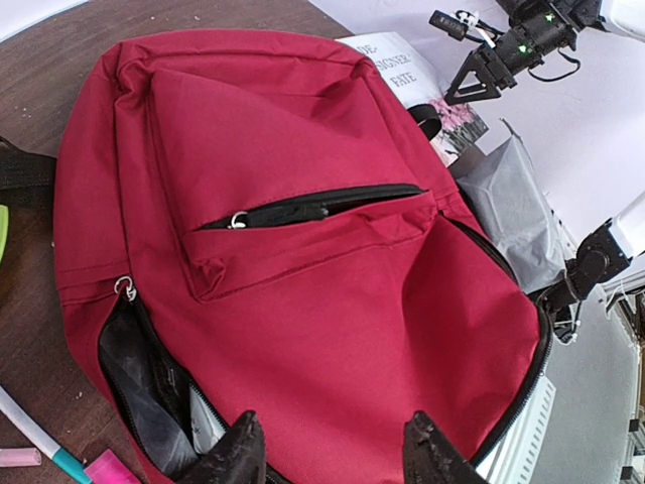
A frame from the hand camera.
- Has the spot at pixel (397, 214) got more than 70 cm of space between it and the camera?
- No.
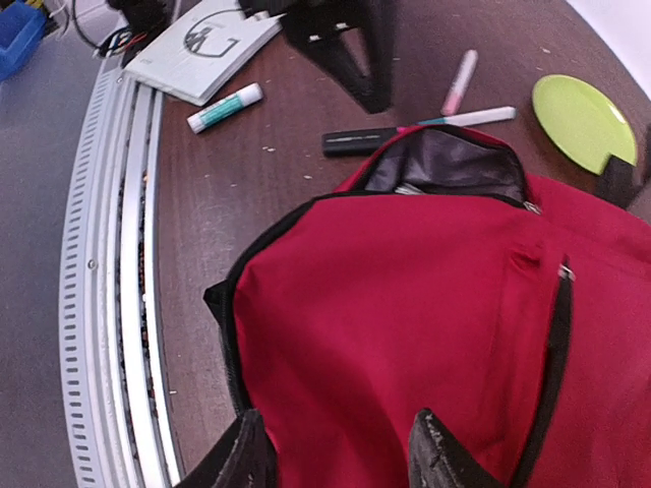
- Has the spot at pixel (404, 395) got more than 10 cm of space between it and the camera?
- Yes.
